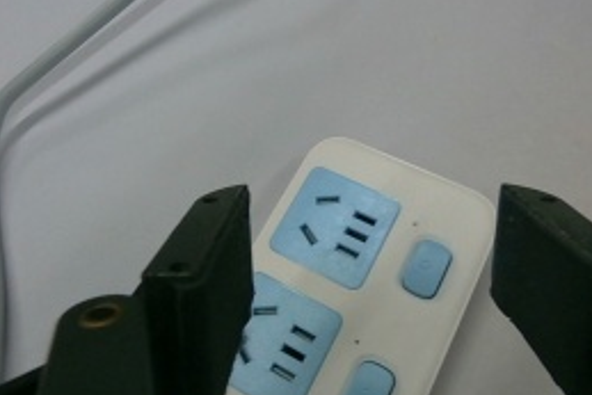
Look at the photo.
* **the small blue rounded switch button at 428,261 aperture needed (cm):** 1.3
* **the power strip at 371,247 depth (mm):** 163
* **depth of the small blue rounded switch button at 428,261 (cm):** 15.9
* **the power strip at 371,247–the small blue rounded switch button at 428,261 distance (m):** 0.019
